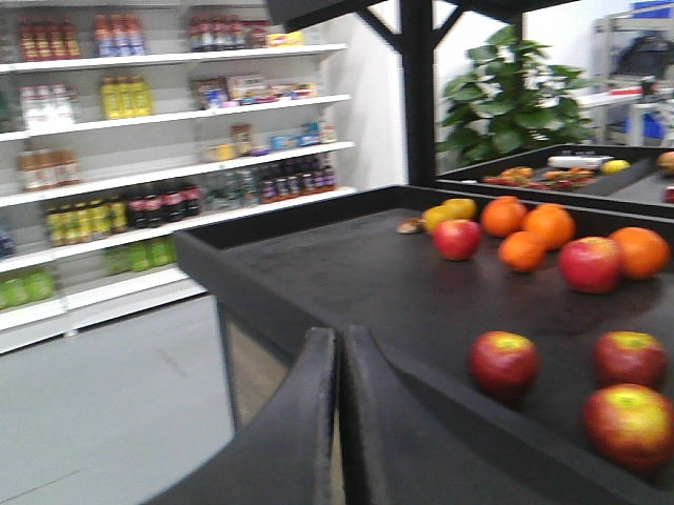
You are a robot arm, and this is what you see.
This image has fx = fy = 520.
Q1. Tell me which of the spot at (425, 230) and the spot at (473, 108) is more distant from the lens.
A1. the spot at (473, 108)

Q2. Tell me the distance from the viewpoint to the spot at (204, 437). In metres, please. Roughly is fine.
A2. about 1.7 m

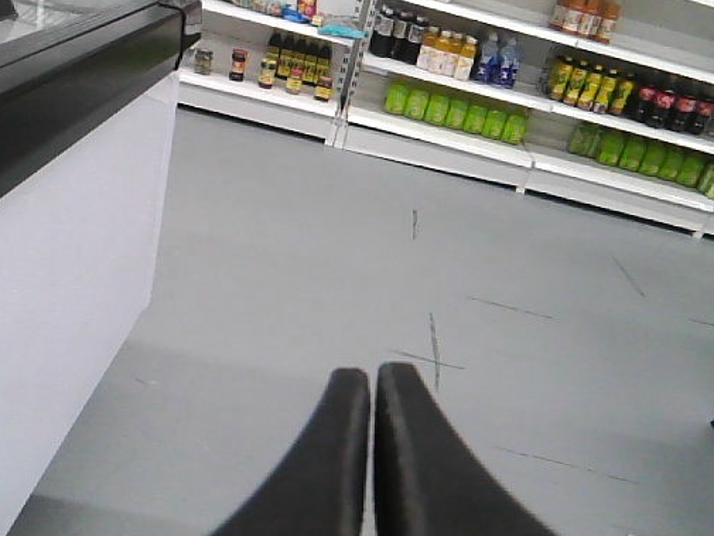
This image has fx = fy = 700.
Q3. Tell me which of the spot at (457, 212) and the spot at (699, 89) is more distant from the lens.
A3. the spot at (699, 89)

Q4. Tell me the distance from the viewpoint to the spot at (187, 383). In metres, please. Roughly is fine.
A4. about 1.5 m

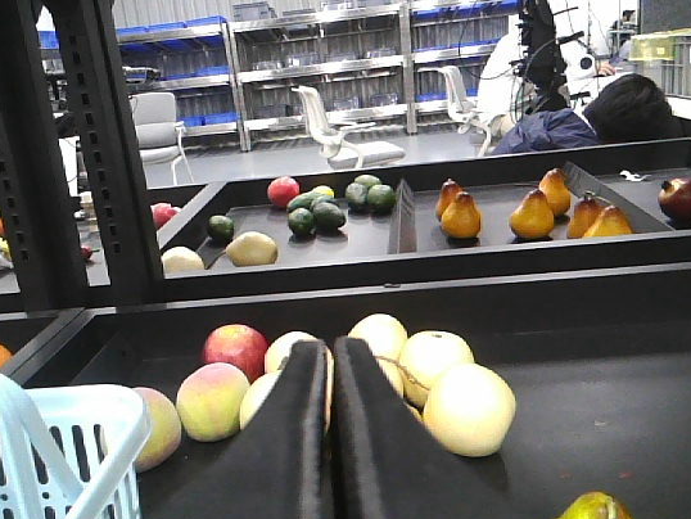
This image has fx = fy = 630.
Q5. Tell me which of the spot at (135, 427) and the spot at (112, 131) is more distant from the lens.
A5. the spot at (112, 131)

Q6. Tell me the distance from the viewpoint to the spot at (551, 73). In metres, please. Roughly is fine.
A6. about 2.3 m

